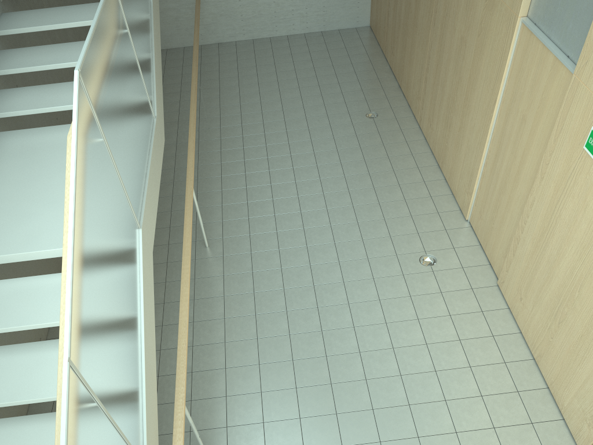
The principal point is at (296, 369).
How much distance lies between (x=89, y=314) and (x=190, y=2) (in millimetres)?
8888

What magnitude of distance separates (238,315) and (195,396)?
1.04 meters

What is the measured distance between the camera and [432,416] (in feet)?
13.9

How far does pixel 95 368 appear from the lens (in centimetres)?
234

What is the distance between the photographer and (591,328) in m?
3.62

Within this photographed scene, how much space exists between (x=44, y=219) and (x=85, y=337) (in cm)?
188

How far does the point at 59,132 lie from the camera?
438cm

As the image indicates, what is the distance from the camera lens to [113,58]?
10.7ft

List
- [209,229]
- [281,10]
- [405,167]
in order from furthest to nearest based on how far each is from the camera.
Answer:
[281,10], [405,167], [209,229]

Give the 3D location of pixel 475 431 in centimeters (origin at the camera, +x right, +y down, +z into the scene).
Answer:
(150, 52, 414)

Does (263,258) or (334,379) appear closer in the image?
(334,379)

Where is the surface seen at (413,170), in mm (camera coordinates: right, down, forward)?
(1529, -2604, 6415)

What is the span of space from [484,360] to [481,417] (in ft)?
2.07

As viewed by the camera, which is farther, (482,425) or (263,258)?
(263,258)

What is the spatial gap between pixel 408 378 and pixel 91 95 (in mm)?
3216

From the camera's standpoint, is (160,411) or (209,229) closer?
(160,411)

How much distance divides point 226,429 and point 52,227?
2068 millimetres

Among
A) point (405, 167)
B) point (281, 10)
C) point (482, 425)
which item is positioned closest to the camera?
point (482, 425)

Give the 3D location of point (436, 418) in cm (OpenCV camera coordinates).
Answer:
(120, 42, 423)

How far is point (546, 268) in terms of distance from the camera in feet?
13.6

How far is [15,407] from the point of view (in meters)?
4.37

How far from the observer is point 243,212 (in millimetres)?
6110

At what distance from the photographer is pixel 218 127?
736cm
